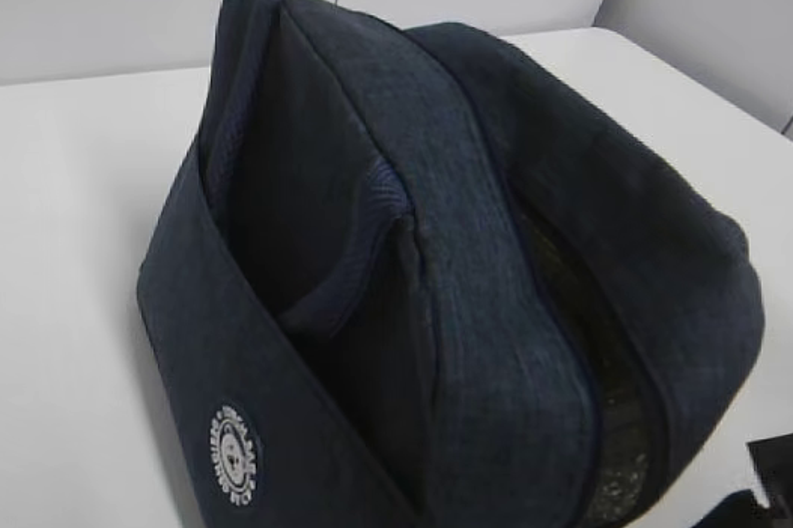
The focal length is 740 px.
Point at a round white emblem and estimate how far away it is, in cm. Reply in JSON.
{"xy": [232, 443], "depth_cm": 27.9}
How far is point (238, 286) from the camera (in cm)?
27.3
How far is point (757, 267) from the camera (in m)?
0.55
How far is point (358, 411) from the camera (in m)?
0.22
